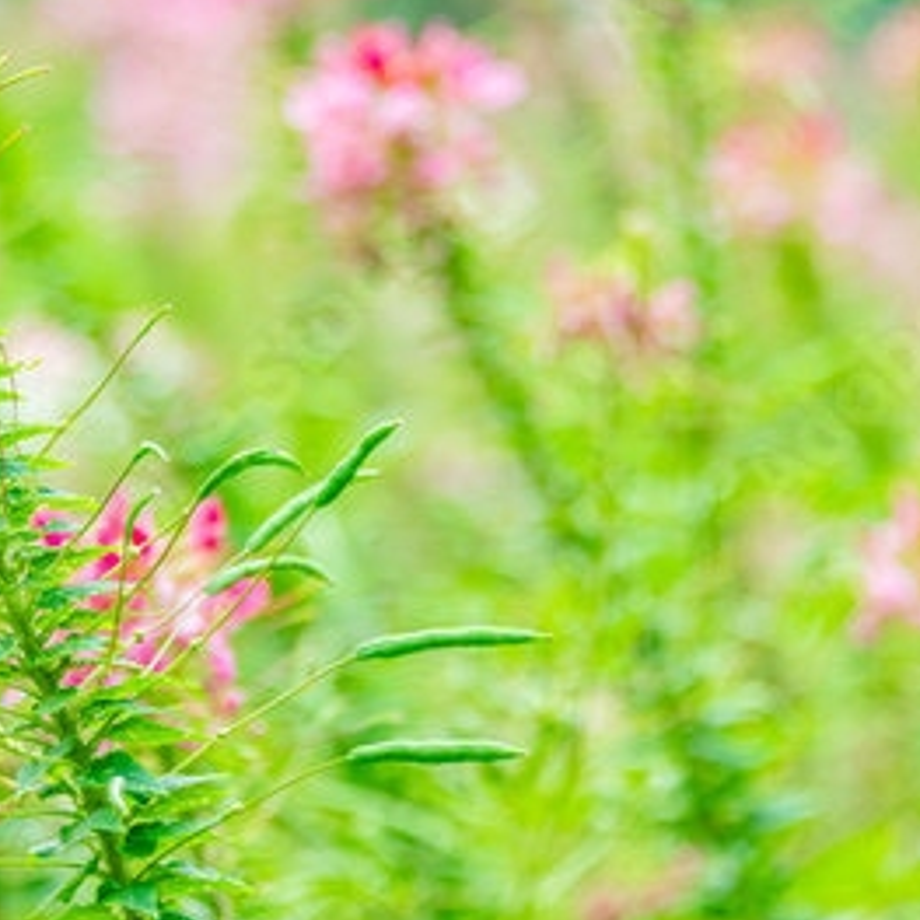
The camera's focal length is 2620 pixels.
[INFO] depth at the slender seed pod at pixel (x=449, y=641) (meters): 0.75
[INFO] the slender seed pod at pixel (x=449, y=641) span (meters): 0.06
